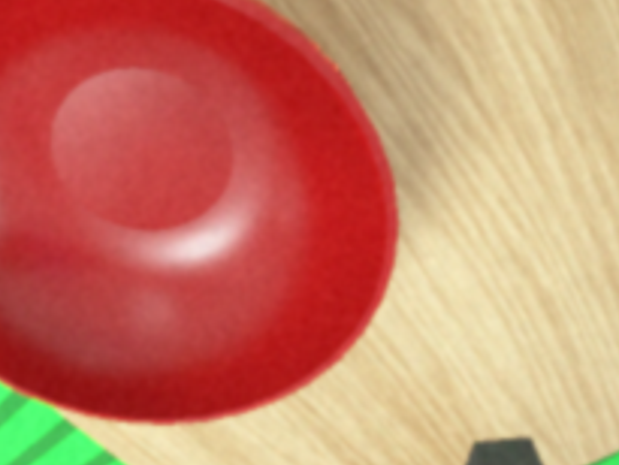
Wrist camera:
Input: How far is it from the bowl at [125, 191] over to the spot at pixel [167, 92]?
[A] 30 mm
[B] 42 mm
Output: [B] 42 mm
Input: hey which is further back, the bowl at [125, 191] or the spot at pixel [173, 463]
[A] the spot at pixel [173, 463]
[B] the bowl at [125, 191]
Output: [A] the spot at pixel [173, 463]
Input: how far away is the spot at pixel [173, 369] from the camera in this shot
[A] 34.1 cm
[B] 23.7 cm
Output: [B] 23.7 cm
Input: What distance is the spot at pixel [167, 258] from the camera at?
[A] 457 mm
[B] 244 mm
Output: [B] 244 mm
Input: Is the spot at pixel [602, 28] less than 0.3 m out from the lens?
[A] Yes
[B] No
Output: [A] Yes
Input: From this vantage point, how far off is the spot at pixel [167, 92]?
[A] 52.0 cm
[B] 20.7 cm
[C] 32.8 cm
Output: [B] 20.7 cm
